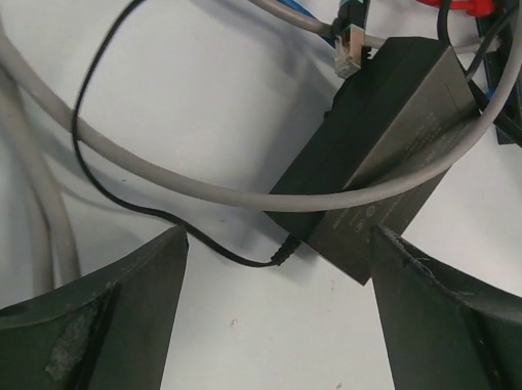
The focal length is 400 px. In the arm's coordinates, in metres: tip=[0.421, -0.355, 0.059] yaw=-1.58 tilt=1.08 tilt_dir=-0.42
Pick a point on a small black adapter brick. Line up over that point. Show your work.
Small black adapter brick: pixel (405, 109)
Where the gripper would land: (223, 225)
Error right in the image ≈ 0.054 m
Error up in the image ≈ 0.048 m
Image right, in the arm's axes = (cos(yaw), sin(yaw)) = (cos(-1.58), sin(-1.58)) = (-0.009, -1.000)
Image up, in the arm's axes = (-sin(yaw), cos(yaw)) = (1.000, -0.009)
Move = error right × image right + error up × image up = 0.054 × (-0.009, -1.000) + 0.048 × (1.000, -0.009) = (0.048, -0.054) m
Goal = tip + move = (0.421, -0.355) + (0.048, -0.054) = (0.469, -0.409) m
Length of the move = √(0.048² + (-0.054)²) = 0.072 m
Already lined up (within 0.02 m)? 0.072 ≥ 0.02, so no
